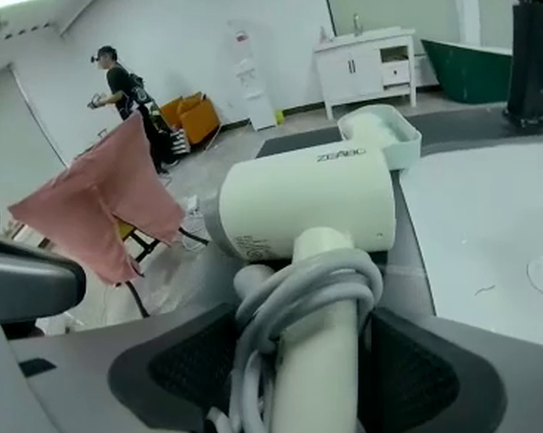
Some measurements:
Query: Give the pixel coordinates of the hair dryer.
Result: <308, 207>
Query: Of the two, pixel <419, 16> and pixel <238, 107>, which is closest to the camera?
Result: pixel <419, 16>
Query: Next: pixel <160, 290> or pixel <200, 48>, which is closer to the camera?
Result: pixel <160, 290>
